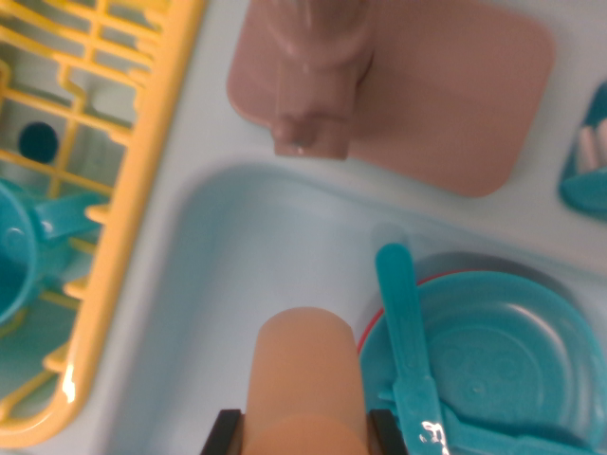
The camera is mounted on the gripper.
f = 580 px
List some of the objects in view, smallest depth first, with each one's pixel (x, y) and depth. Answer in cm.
- brown toy faucet: [324, 46]; 11.8 cm
- brown toy faucet: [305, 391]; 12.6 cm
- yellow dish rack: [142, 45]; 17.7 cm
- teal plastic cup: [35, 230]; 20.1 cm
- teal plastic fork: [418, 408]; 23.3 cm
- teal plastic plate: [509, 354]; 23.6 cm

